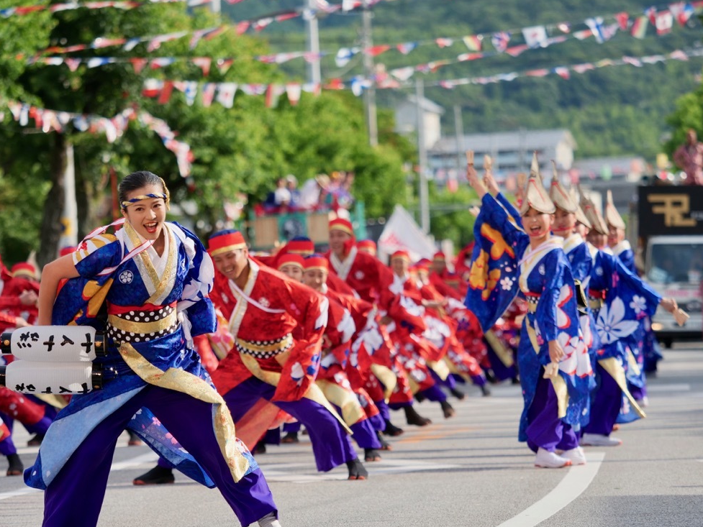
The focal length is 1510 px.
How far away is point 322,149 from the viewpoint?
185 ft

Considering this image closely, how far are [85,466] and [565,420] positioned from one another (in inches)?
176

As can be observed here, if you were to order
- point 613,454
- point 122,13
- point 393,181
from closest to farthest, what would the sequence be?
point 613,454
point 122,13
point 393,181

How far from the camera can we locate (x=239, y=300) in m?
9.34

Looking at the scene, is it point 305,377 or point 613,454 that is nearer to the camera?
point 305,377

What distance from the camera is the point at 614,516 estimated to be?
775 centimetres

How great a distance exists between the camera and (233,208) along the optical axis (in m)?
38.3

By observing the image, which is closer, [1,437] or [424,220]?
[1,437]

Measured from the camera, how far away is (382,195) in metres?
66.1

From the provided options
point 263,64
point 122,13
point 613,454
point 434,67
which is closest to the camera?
point 613,454

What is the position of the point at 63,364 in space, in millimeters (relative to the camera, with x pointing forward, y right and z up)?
(6340, -1215, -428)

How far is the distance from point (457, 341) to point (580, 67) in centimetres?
560

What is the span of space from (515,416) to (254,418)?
19.4 ft

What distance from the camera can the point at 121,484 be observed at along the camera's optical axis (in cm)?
1014

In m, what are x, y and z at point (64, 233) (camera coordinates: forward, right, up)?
(27.27, -5.21, 0.55)

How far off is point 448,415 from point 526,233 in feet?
16.7

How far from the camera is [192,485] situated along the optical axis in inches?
396

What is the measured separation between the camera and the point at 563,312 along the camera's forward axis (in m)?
10.2

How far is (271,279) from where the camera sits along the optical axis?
30.6 ft

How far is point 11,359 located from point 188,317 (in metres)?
0.88

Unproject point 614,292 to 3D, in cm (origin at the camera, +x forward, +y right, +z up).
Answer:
(1231, 214, -23)

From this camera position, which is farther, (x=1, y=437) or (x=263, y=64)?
(x=263, y=64)

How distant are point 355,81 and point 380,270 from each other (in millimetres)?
9374
